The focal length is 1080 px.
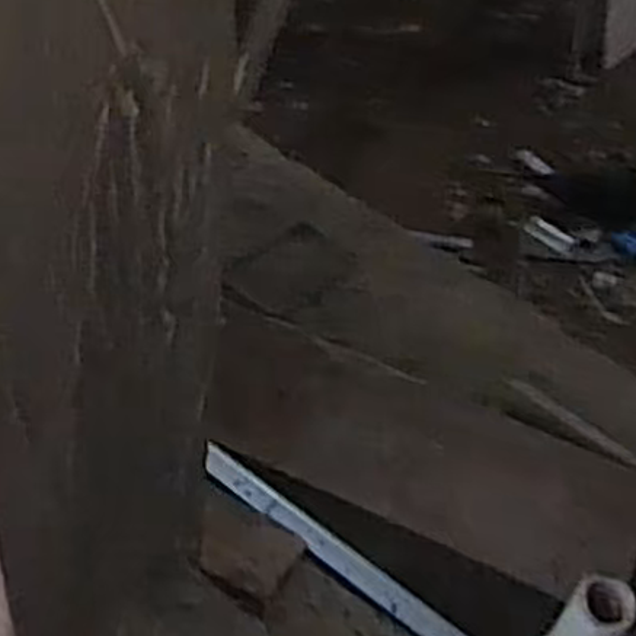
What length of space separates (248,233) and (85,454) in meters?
0.746

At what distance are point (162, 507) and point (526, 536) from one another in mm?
454

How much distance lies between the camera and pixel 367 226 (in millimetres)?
1281

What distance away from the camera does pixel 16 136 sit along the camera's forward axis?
1.300 ft

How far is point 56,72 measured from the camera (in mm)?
393

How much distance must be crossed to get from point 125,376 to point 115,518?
12.2cm

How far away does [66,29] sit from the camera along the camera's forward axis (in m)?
0.387

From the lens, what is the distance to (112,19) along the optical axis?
40.1 centimetres

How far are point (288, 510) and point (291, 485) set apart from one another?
0.038m

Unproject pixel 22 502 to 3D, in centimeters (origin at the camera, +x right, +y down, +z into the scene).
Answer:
(-14.6, 9.2, 52.6)

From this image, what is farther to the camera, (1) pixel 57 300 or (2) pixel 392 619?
(2) pixel 392 619

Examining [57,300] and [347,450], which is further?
[347,450]

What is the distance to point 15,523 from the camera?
0.532 m

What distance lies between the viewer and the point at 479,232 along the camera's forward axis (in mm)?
2826

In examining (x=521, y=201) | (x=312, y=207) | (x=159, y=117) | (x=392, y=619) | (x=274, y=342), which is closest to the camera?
(x=159, y=117)

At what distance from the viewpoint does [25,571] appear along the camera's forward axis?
56.1 cm

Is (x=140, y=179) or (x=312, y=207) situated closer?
(x=140, y=179)

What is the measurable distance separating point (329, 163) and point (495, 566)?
80.49 inches

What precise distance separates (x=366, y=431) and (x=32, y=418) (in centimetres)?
57.1

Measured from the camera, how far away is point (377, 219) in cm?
128.1

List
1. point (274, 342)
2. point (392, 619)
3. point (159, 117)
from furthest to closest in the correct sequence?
point (274, 342) > point (392, 619) > point (159, 117)

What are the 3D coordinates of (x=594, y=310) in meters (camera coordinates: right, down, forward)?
(0.688, -0.019, 2.761)

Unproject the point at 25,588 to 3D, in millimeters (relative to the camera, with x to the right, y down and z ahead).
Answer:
(-157, 146, 571)
